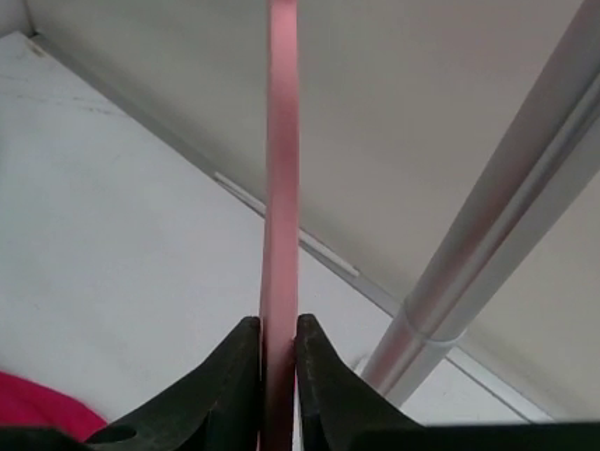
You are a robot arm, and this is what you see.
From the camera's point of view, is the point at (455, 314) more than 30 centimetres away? nope
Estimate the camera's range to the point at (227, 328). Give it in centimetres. 63.2
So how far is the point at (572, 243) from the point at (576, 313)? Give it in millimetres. 91
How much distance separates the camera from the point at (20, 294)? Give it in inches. 24.1
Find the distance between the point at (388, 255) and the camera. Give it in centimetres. 66.5
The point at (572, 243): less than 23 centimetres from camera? nope
